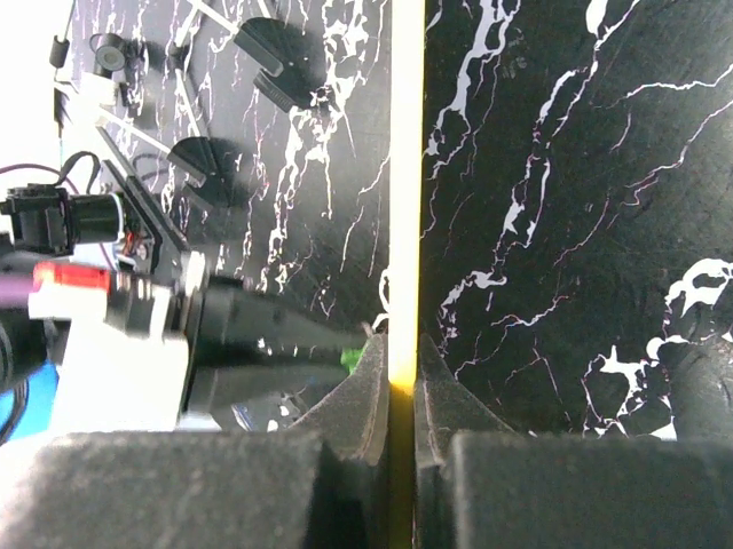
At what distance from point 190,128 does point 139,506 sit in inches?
20.82

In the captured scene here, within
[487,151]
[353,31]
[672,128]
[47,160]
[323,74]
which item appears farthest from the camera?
[47,160]

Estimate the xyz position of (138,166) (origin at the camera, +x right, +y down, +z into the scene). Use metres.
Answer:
(-0.280, -0.133, 0.636)

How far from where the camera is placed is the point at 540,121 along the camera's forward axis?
0.23 metres

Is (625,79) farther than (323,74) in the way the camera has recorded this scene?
No

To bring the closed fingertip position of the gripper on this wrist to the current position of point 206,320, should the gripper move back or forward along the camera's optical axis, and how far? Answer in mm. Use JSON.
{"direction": "forward", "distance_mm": 86}

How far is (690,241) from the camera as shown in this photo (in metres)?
0.19

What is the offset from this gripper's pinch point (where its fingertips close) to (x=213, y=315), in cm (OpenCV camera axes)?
(-7.5, 0.0, 8.7)

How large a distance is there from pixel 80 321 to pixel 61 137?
2.723ft

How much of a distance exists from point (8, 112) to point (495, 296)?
33.34 inches

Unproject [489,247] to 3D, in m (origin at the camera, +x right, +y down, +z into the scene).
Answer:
(0.066, -0.014, 0.262)

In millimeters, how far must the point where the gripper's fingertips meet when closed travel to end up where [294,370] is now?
141

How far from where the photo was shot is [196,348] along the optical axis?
23.4 cm

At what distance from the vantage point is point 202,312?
235 mm

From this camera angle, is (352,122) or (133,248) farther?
(133,248)

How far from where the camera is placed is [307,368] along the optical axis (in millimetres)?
285

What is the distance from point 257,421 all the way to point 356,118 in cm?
31.5

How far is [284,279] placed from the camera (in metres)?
0.42

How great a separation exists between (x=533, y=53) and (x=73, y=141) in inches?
31.83

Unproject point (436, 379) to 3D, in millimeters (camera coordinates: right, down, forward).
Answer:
(15, 22, 103)

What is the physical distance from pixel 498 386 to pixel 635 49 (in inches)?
6.90

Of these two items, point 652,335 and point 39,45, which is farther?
point 39,45

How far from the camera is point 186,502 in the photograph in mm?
33

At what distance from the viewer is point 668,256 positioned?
0.640ft

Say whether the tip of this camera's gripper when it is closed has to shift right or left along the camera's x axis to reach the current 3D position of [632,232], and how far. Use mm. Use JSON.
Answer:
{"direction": "right", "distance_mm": 110}

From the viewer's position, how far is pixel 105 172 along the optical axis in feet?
2.33

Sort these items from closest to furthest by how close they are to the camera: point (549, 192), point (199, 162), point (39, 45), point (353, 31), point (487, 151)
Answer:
point (549, 192) → point (487, 151) → point (353, 31) → point (199, 162) → point (39, 45)
